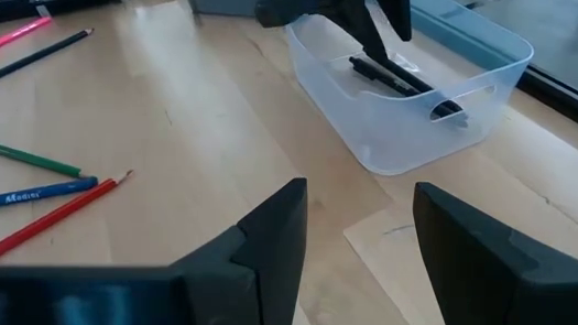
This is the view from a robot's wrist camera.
Prompt: Compared with the jaws, is the blue crayon on the left or the right?
[a] right [b] left
Response: b

Prompt: Is the green stick to the gripper's left or to its right?
[a] left [b] right
Response: a

Prompt: how far forward must the claw go to be level with the blue crayon
[a] 18 inches [b] 8 inches [c] 12 inches [d] 6 inches
Response: d

